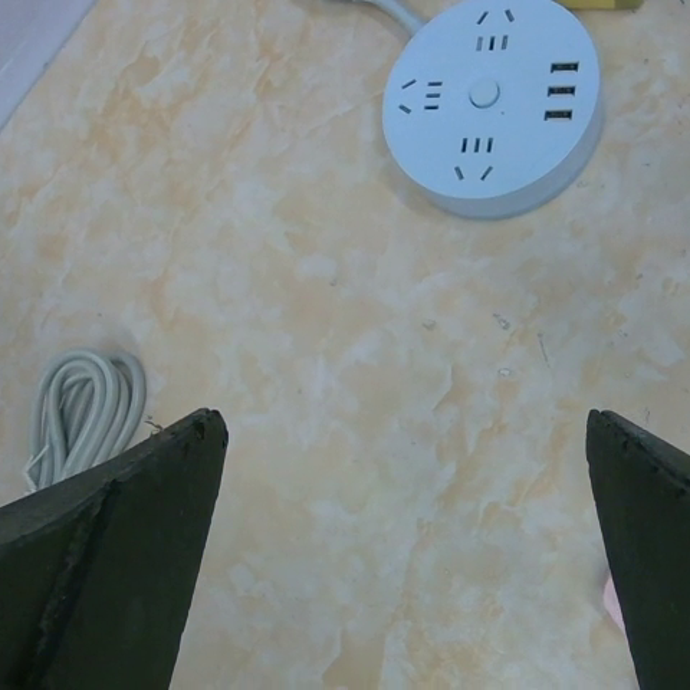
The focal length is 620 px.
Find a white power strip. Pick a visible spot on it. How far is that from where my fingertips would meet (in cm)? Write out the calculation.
Where the fingertips would meet: at (404, 425), depth: about 14.9 cm
White power strip: at (493, 86), depth: about 29.8 cm
Ahead = object depth - fingertip depth = 29.8 - 14.9 = 14.9 cm
Right of the fingertips: about 4.3 cm
Down from the fingertips: about -14.4 cm
Distance = sqrt(ahead^2 + right^2 + down^2) = sqrt(14.9^2 + 4.3^2 + (-14.4)^2) = 21.2 cm
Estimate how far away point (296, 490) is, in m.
0.338
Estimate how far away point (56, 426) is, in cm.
36.4
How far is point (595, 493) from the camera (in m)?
0.142
